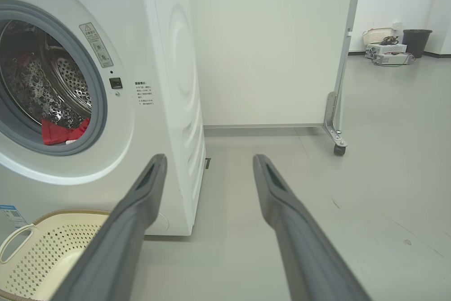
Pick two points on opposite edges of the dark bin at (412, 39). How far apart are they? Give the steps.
Real size: about 22.8 cm
Opposite edges: (403, 35), (425, 45)
Size in the image = sqrt((425 - 403)^2 + (45 - 35)^2) = 24 px
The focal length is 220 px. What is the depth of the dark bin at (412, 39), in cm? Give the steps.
Distance from the camera = focal length * real size / size in the image = 220 * 22.8 / 24 = 209.0 cm
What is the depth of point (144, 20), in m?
0.350
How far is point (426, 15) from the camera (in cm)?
217.8
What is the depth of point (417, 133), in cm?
99.6
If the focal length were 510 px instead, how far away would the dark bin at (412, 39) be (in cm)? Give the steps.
Distance from the camera = focal length * real size / size in the image = 510 * 22.8 / 24 = 484.5 cm
